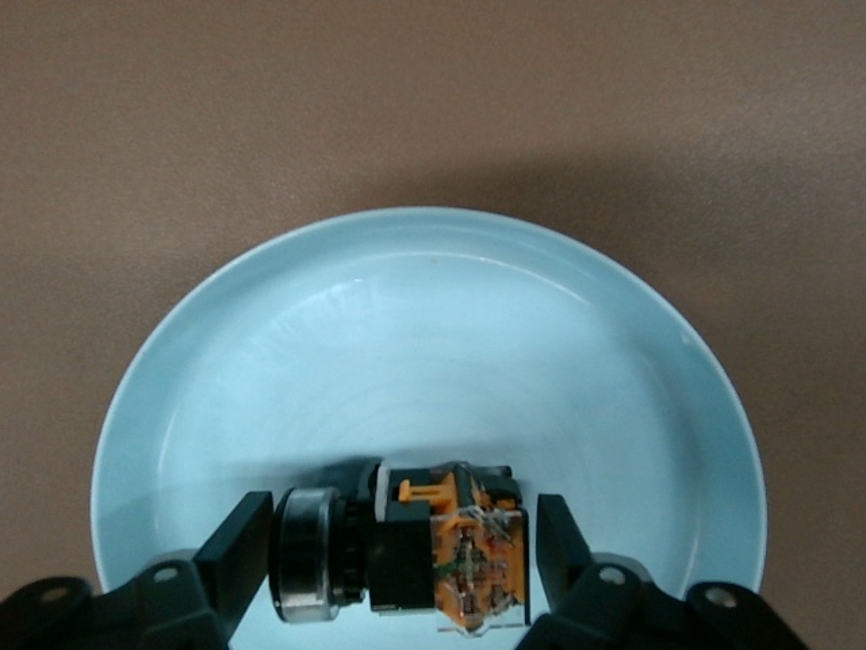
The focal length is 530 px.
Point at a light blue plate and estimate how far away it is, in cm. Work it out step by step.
Position in the image: (403, 335)
Opposite edges: (115, 397), (738, 403)
Apparent size = sqrt((738 - 115)^2 + (403 - 397)^2) = 623 px
True size ≈ 16.2 cm
Depth = focal length * true size / apparent size = 530 * 16.2 / 623 = 13.8 cm
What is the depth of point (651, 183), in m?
0.145
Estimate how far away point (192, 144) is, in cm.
14.5
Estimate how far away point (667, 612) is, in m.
0.104
